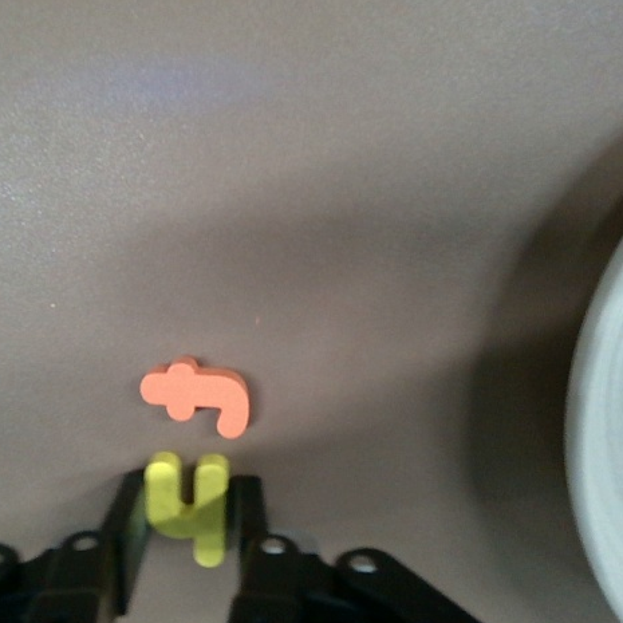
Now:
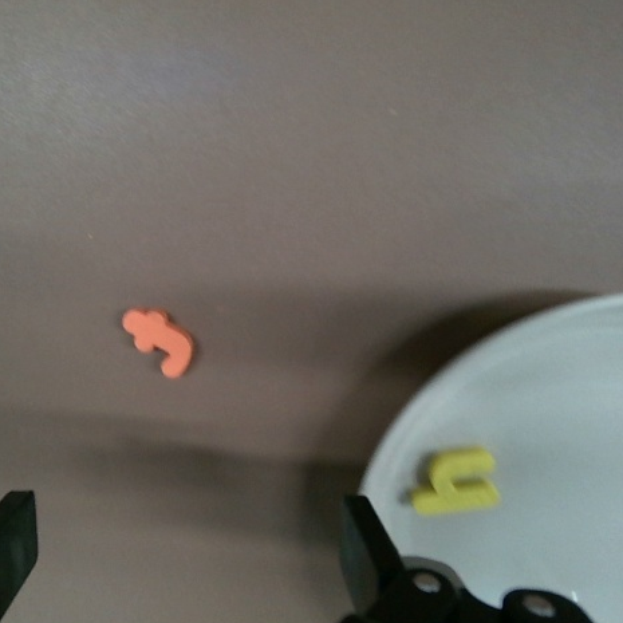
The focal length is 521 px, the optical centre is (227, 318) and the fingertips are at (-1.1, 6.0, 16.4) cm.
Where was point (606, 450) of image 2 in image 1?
out of view
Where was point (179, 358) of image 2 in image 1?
[236, 407]
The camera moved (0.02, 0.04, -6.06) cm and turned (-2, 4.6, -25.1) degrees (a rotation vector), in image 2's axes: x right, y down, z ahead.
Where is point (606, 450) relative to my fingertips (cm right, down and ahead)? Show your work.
In image 1: out of view, so can't triangulate
Estimated depth ≈ 20.9 cm
Right of the camera ≈ 15.4 cm
Down from the camera ≈ 5.4 cm
Offset = (right, down, depth) - fingertips = (15.4, 5.4, 20.9) - (-1.1, 6.0, 16.4) = (16.5, -0.6, 4.5) cm
If I closed now, would that point be between the fingertips? no
